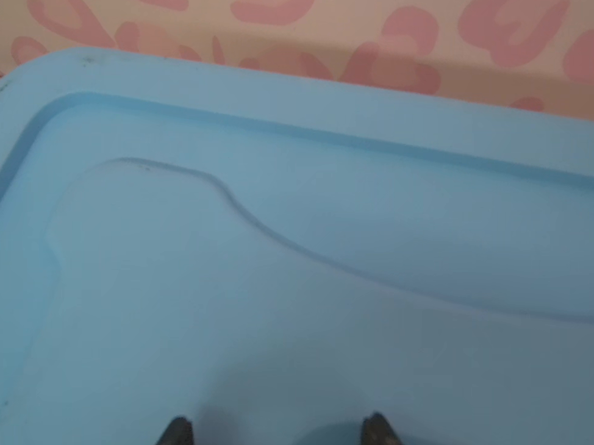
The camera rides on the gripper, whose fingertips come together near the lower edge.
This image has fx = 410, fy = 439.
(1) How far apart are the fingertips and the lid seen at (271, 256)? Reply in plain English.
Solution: Straight-line range from the fingertips to the lid seen at (271, 256): 4.2cm.
